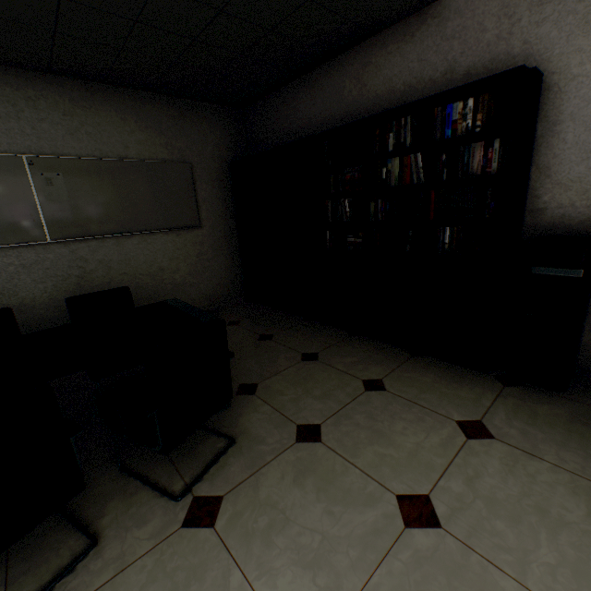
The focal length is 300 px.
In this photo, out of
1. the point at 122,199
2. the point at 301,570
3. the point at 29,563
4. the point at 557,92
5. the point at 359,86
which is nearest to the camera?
the point at 301,570

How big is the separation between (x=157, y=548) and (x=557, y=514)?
184 centimetres

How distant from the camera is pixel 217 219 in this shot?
4.64 m

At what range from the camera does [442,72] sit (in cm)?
254

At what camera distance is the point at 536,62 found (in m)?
2.10

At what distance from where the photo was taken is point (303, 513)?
145 centimetres

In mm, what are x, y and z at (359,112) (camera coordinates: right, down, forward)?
(693, -1980, 3191)

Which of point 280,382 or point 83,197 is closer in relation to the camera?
point 280,382

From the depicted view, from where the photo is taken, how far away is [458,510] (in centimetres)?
141

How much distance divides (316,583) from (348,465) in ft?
1.94

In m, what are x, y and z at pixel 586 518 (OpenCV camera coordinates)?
(1.32, 1.01, 1.33)

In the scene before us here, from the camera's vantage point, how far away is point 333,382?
2.51 m

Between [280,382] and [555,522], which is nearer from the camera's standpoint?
[555,522]

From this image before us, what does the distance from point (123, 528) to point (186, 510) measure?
29cm

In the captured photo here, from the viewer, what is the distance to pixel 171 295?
14.3ft

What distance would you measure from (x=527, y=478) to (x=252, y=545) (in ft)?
4.69

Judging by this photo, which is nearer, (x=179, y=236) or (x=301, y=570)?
(x=301, y=570)

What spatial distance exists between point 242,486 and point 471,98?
298 centimetres

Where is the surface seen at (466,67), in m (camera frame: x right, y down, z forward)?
(1.39, -1.85, 2.41)

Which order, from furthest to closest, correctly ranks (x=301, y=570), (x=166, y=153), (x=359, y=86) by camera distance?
(x=166, y=153)
(x=359, y=86)
(x=301, y=570)

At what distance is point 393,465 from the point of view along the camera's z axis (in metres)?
1.68

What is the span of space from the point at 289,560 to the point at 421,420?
1.18 metres

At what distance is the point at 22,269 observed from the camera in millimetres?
3230
